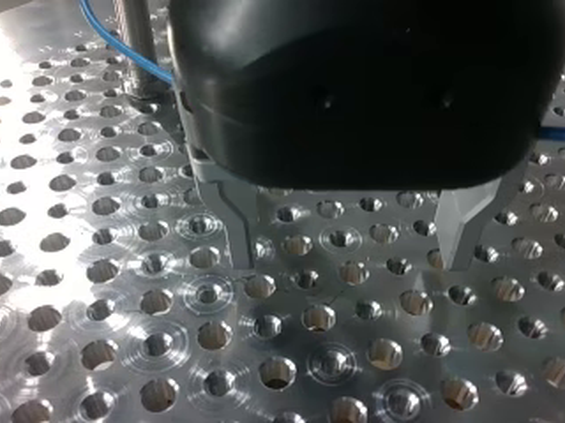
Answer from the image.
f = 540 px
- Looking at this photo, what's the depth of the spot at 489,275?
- roughly 0.157 m
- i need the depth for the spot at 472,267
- roughly 0.160 m
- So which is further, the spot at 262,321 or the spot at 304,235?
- the spot at 304,235
